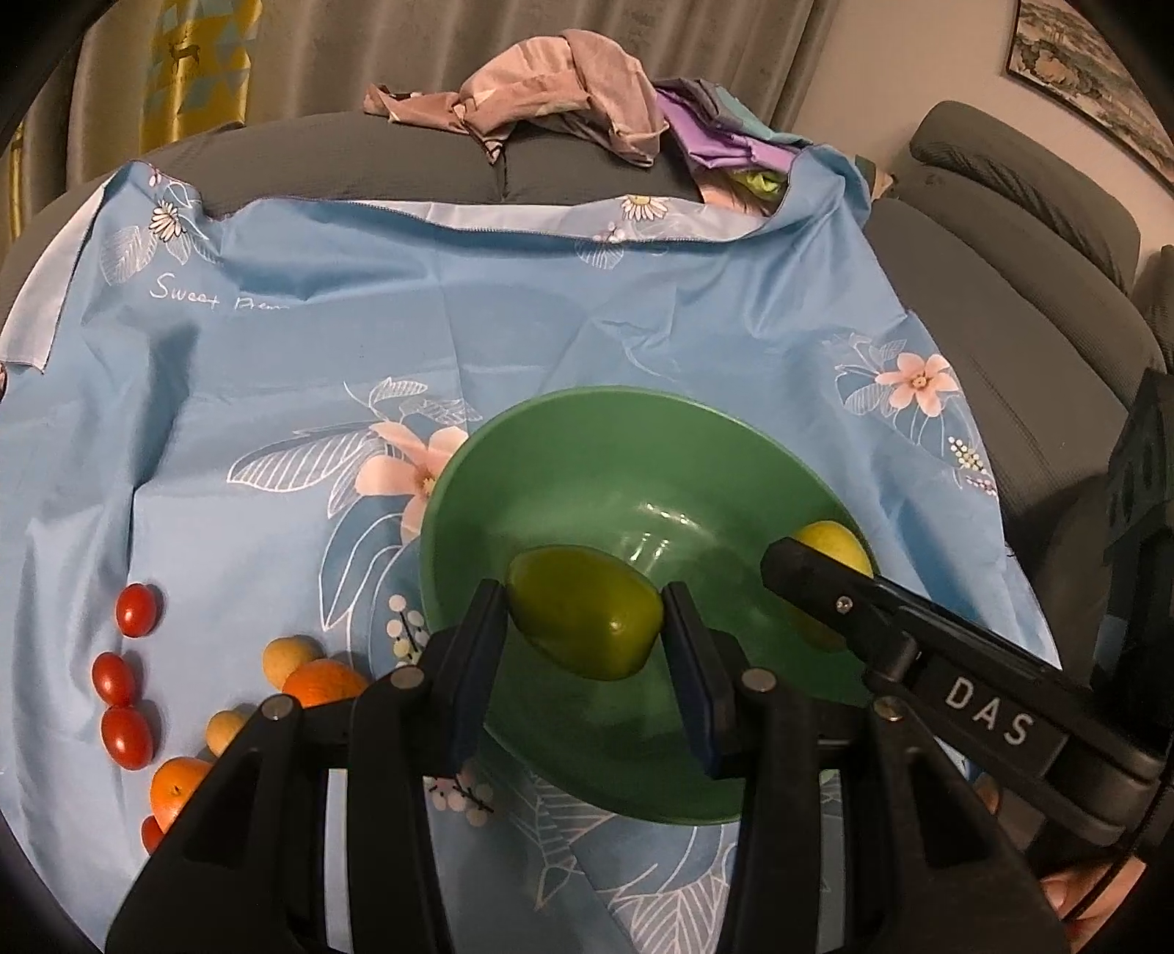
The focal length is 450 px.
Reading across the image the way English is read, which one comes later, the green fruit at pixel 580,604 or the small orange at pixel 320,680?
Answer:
the green fruit
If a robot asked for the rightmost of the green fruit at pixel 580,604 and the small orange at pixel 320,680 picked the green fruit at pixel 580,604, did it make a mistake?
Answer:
no
